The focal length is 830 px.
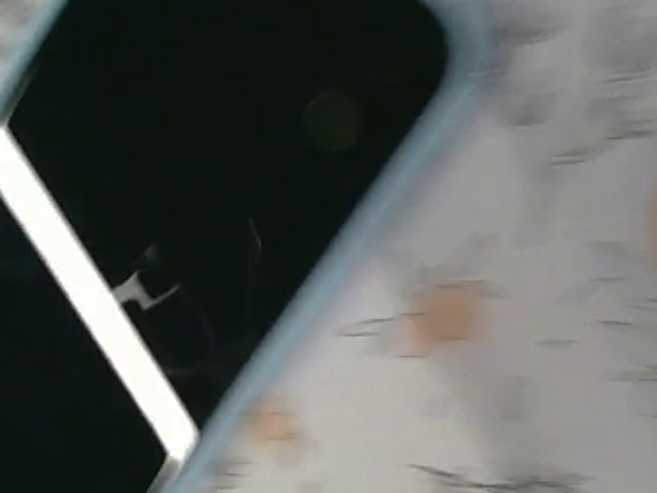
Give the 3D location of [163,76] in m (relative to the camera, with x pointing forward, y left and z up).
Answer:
(0.166, 0.032, 0.033)

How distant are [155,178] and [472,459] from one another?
9.0 centimetres

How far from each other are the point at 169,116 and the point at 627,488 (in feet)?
0.413

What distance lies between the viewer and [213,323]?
0.569ft

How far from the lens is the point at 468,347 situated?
177 mm

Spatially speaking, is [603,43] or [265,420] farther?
[265,420]

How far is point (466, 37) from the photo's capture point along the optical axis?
16.7 centimetres

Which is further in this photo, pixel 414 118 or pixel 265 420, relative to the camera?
pixel 265 420

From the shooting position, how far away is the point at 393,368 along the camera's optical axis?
0.589 feet

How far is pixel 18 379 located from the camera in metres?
0.182

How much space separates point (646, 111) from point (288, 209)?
75 mm

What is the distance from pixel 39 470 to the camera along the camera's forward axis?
0.604 ft

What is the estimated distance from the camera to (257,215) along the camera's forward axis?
0.168 m

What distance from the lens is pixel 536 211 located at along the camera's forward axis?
171 mm

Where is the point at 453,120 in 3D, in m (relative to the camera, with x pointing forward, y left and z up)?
(0.170, -0.026, 0.025)

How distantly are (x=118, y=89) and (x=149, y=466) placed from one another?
0.261 ft

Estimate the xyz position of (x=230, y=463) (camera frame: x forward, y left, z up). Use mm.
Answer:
(188, 22, -49)

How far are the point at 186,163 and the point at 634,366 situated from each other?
4.06 inches

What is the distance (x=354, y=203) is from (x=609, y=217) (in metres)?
0.053

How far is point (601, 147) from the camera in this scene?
0.167 m
